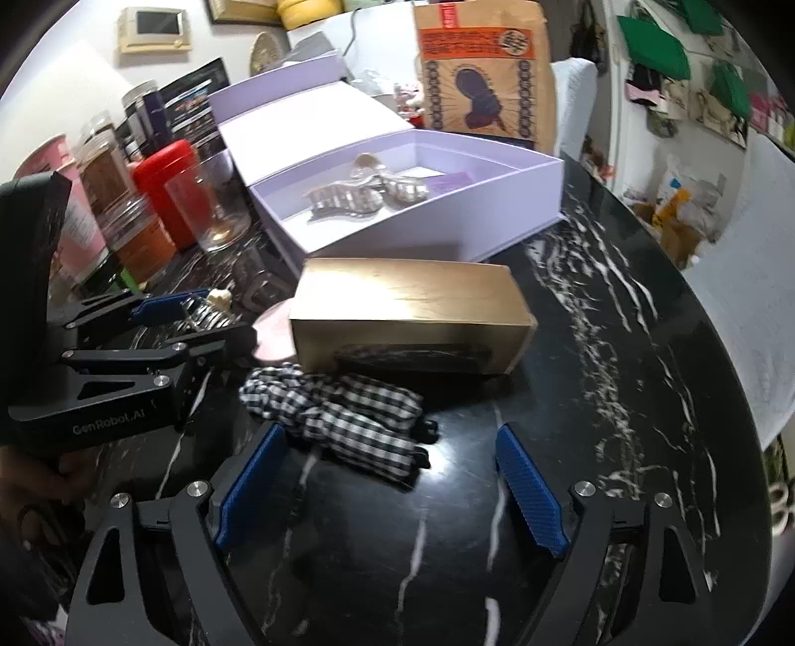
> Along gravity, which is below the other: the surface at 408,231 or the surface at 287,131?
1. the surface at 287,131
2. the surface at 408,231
2.
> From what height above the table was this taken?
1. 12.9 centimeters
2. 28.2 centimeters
1.
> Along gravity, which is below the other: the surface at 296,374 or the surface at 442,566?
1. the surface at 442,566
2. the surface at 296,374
1.
